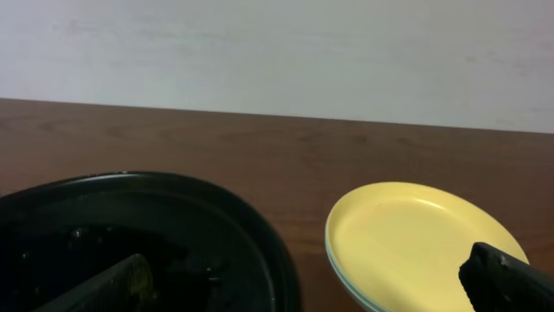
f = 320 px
Measure how far the yellow plate at (405, 229) is from the gripper's fingertips. Measure in centimetres. Round it. Tell me briefly. Distance is 28 cm.
